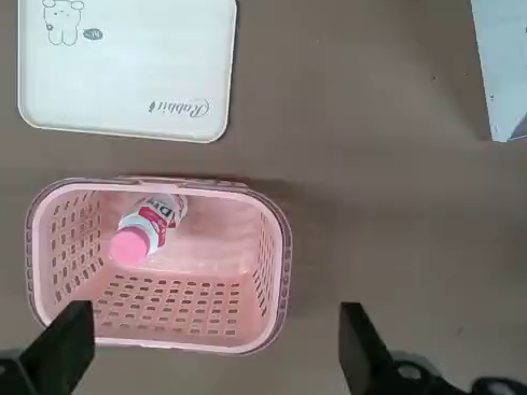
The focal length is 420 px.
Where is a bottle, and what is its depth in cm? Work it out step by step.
Location: (144, 228)
Endpoints: (131, 211), (164, 244)
Size in pixels = √((164 - 131)² + (244 - 211)²) = 47 px
Physical size ≈ 5.3 cm
Depth = focal length · physical size / size in pixels = 420 · 5.3 / 47 = 47.4 cm
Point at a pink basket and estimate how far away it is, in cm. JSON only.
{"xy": [209, 293], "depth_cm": 61.5}
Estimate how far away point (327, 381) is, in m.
0.676
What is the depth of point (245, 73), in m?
0.600
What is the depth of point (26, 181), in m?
0.635
